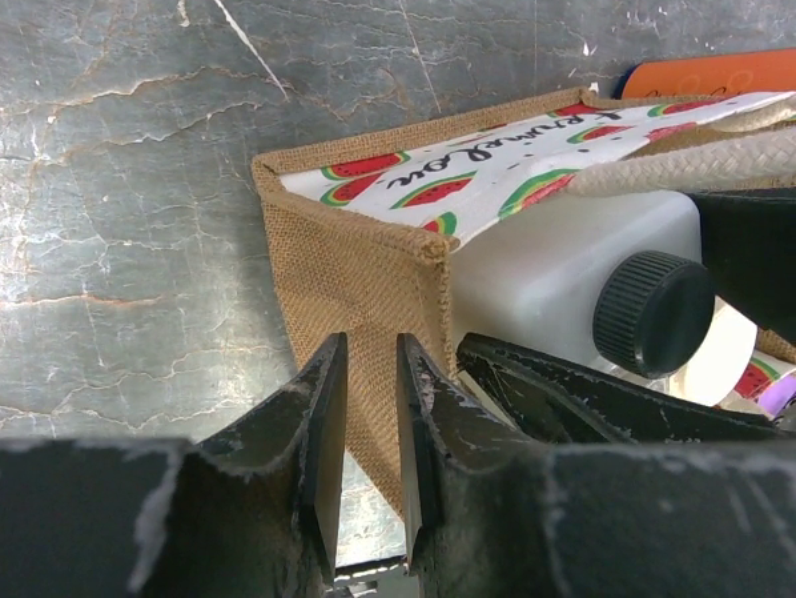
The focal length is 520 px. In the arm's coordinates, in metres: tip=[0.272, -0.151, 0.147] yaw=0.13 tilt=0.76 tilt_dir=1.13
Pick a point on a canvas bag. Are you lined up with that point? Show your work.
Canvas bag: at (357, 275)
Spot straight below the gripper: (250, 254)
Error right in the image ≈ 0.011 m
Error up in the image ≈ 0.013 m (measured parallel to the ground, though from here the point appears below the landing spot)
Image right, in the arm's axes = (cos(yaw), sin(yaw)) = (cos(0.13), sin(0.13)) = (0.992, 0.130)
Image up, in the arm's axes = (-sin(yaw), cos(yaw)) = (-0.130, 0.992)
Move = error right × image right + error up × image up = 0.011 × (0.992, 0.130) + 0.013 × (-0.130, 0.992) = (0.009, 0.014) m
Target = tip + move = (0.272, -0.151) + (0.009, 0.014) = (0.281, -0.137) m
Distance to move = √(0.009² + 0.014²) = 0.017 m
Lined up (within 0.02 m)? 0.017 < 0.02, so yes
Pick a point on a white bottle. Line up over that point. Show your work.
White bottle: at (534, 277)
Spot straight below the gripper: (250, 254)
Error right in the image ≈ 0.040 m
Error up in the image ≈ 0.020 m (measured parallel to the ground, though from here the point appears below the landing spot)
Image right, in the arm's axes = (cos(yaw), sin(yaw)) = (cos(0.13), sin(0.13)) = (0.992, 0.130)
Image up, in the arm's axes = (-sin(yaw), cos(yaw)) = (-0.130, 0.992)
Move = error right × image right + error up × image up = 0.040 × (0.992, 0.130) + 0.020 × (-0.130, 0.992) = (0.037, 0.025) m
Target = tip + move = (0.272, -0.151) + (0.037, 0.025) = (0.309, -0.126) m
Distance to move = √(0.037² + 0.025²) = 0.045 m
Lined up before moving (within 0.02 m)? 0.045 ≥ 0.02, so no
